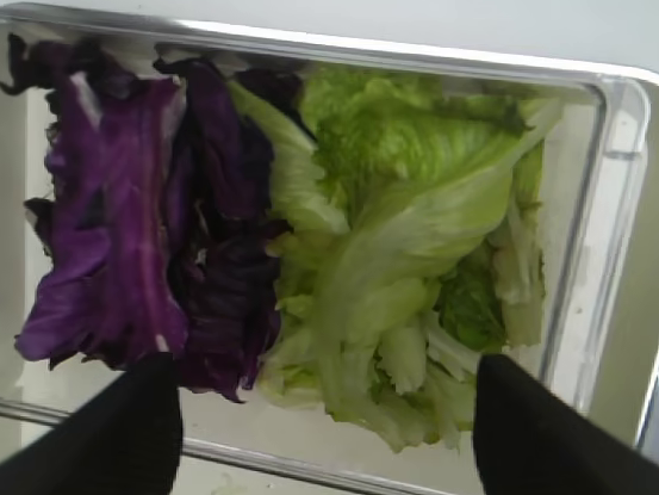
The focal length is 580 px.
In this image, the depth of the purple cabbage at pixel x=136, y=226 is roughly 0.20 m.
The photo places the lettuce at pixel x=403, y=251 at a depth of 0.17 m.
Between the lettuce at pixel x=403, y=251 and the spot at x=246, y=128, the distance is 0.06 m.
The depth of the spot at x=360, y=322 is 0.18 m.
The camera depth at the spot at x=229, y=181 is 0.18 m.
